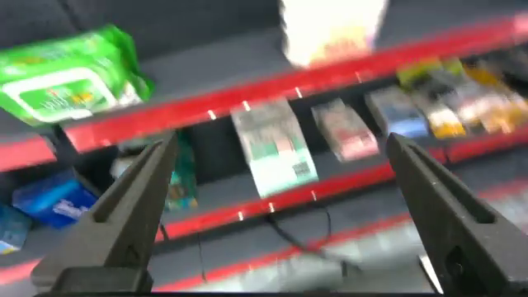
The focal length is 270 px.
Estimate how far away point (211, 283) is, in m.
1.019
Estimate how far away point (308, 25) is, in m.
0.394
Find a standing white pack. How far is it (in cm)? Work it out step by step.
Pixel: (332, 30)
Endpoints: (283, 34), (377, 34)
Apparent size = 377 - 283 = 94 px
Physical size ≈ 14.5 cm
Distance from the camera = focal length * physical size / apparent size = 270 * 14.5 / 94 = 41.6 cm
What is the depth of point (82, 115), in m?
0.414
